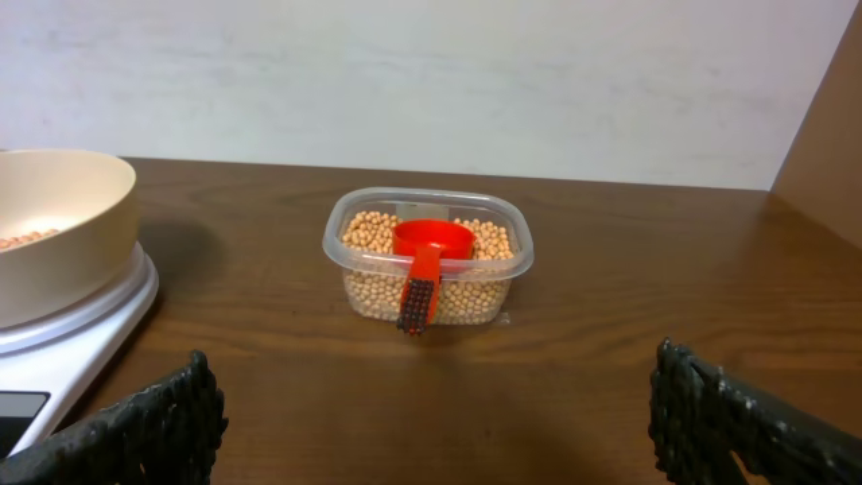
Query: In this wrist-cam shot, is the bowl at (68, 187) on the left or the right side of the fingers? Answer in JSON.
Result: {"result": "left"}
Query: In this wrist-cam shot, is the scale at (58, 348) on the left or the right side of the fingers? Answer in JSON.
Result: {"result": "left"}
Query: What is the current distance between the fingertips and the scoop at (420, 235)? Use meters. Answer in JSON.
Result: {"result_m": 0.265}
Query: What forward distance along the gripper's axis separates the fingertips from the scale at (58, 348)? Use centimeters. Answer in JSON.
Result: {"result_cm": 15.1}
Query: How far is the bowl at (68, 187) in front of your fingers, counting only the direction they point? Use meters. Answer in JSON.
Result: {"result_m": 0.260}
